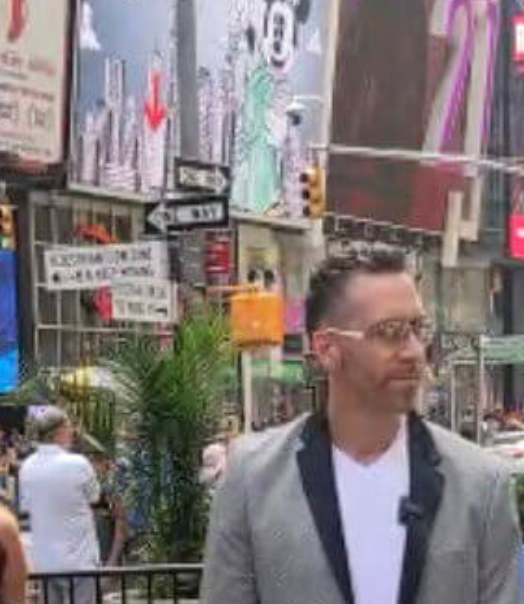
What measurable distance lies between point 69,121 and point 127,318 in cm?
1105

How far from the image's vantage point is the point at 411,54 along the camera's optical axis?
130 feet

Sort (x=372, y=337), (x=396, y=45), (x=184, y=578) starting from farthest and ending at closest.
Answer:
(x=396, y=45) → (x=184, y=578) → (x=372, y=337)

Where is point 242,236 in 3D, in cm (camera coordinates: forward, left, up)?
(3396, 38, 127)

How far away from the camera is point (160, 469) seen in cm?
1182

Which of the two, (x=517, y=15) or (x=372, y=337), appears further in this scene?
(x=517, y=15)

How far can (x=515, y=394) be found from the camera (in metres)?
42.0

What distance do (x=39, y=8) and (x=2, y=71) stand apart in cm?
114

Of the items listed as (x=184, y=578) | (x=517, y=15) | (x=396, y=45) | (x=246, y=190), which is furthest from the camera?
(x=517, y=15)

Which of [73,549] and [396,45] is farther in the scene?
[396,45]

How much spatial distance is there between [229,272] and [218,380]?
496 centimetres

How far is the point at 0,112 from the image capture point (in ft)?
75.5

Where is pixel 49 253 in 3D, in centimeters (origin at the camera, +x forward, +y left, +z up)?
(1623, 198, 45)

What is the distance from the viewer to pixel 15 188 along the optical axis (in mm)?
26078

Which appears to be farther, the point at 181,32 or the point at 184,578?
the point at 181,32

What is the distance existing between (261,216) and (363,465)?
101 feet

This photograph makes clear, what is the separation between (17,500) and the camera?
1232 cm

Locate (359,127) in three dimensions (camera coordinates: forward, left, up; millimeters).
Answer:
(37839, -2131, 3803)

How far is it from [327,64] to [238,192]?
15.7 feet

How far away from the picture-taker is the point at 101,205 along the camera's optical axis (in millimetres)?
29246

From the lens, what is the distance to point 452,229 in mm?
43647

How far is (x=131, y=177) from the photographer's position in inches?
1137

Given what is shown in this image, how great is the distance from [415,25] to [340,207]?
4.81 meters
